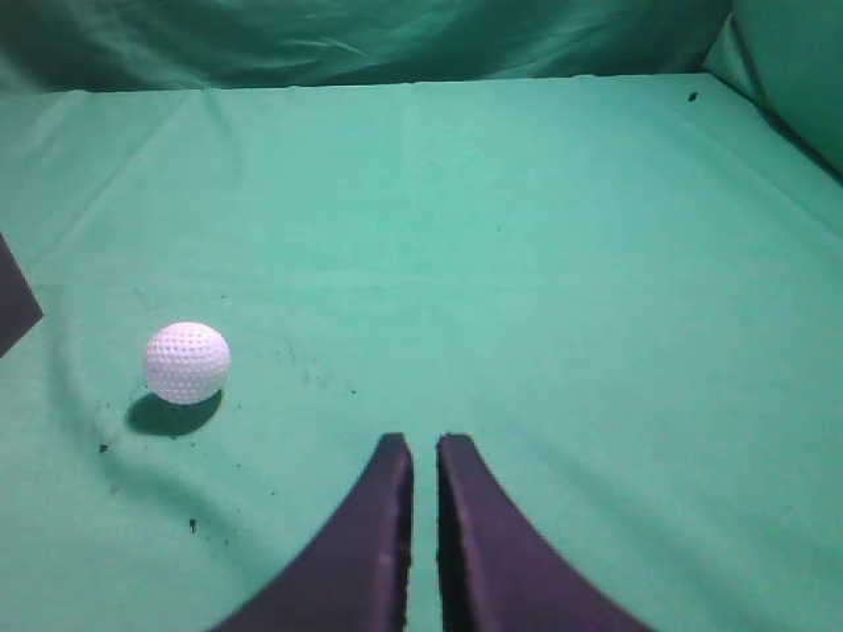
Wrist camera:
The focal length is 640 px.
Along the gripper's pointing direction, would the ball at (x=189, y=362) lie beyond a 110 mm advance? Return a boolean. true
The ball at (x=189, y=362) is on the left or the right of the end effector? Left, as far as I can tell.
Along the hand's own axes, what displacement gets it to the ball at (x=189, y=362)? Move the gripper 103 mm left, 80 mm down and 161 mm forward.
